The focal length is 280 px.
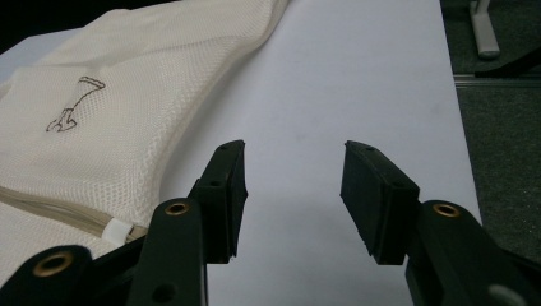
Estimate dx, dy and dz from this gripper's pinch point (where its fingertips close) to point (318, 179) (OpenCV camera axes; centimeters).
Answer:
(2.3, 0.8, 6.8)

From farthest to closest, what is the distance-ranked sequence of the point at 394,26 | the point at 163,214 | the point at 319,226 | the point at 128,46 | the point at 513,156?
the point at 513,156 → the point at 128,46 → the point at 394,26 → the point at 319,226 → the point at 163,214

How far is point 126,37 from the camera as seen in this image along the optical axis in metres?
0.420

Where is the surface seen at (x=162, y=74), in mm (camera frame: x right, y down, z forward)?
(-101, -75, 261)

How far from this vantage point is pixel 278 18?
0.325 metres

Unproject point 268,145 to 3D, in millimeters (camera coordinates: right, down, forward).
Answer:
(-1, -6, 207)

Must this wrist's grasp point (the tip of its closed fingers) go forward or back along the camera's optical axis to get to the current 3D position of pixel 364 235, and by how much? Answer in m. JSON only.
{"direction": "back", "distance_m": 0.025}

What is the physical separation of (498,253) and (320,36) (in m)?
0.273

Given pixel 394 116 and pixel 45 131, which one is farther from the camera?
pixel 45 131

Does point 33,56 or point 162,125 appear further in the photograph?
point 33,56

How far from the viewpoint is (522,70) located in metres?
1.111

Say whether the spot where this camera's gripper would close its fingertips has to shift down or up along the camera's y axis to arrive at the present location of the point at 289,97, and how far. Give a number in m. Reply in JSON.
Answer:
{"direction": "up", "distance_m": 0.056}

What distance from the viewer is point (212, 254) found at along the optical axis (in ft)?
0.265

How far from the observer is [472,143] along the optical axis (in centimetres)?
99.8

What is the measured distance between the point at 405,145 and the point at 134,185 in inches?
7.11

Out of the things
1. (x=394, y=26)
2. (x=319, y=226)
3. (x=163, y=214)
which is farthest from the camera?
(x=394, y=26)

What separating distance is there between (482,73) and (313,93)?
1344 mm

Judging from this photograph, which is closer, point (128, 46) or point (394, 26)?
point (394, 26)

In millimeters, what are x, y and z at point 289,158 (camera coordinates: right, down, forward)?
(14, 3, 195)

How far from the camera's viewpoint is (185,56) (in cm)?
25.5

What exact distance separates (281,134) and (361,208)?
12.8cm

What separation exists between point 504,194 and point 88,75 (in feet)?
3.642

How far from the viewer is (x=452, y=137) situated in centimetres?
17.6

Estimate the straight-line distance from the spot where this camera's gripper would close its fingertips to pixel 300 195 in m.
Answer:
0.067

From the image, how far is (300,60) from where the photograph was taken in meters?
0.267

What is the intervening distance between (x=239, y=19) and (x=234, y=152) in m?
0.305

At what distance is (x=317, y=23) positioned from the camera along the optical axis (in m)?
0.307
